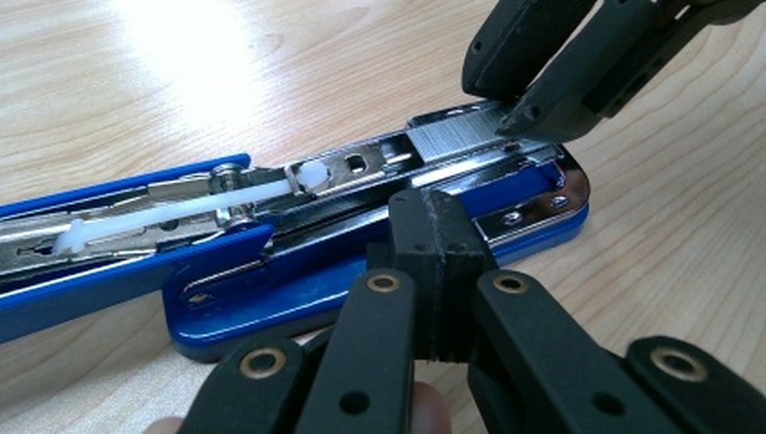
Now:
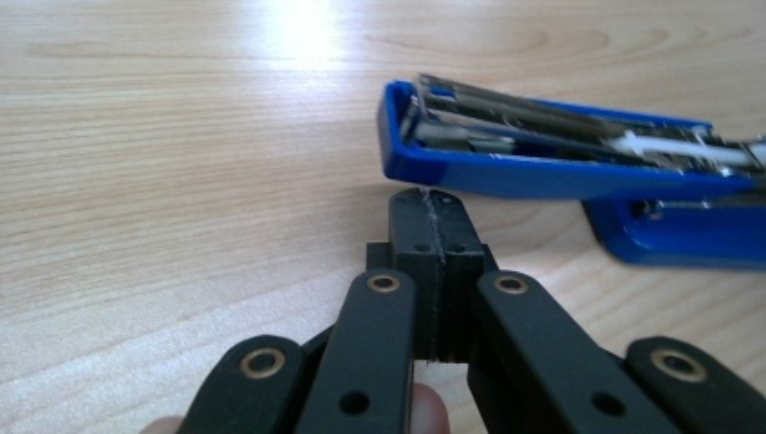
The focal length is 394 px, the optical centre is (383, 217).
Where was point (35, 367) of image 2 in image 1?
out of view
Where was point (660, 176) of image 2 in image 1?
[102, 276]
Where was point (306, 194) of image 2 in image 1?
out of view
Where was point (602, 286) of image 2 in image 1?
[162, 408]
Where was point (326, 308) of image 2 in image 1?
out of view
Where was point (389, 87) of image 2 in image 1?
out of view
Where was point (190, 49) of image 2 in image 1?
out of view
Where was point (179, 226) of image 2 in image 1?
out of view
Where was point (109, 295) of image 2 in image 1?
out of view
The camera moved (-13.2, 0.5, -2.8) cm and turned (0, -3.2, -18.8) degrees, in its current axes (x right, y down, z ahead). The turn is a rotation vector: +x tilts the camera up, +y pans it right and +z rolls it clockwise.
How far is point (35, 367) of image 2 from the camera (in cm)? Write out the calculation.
Same point in image 1: out of view, so can't triangulate
Depth by eye ~ 8.3 cm
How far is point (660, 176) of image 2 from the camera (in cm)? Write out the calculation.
Same point in image 1: (102, 276)
Lens distortion: small
Without the rotation = (102, 276) rotated by (0, 3.2, 18.8) degrees = (130, 187)
Shift in x = 130 - 660 = -530 px
Pixels from centre = 130 - 383 = -253 px
Depth = (focal length * move right - pixels from centre * move ahead) / shift = (394 * (-13.2) - (-253) * (-2.8)) / (-530) = (-5200.8 - 708.4) / (-530) = -5909.2 / (-530) = 11.1 cm
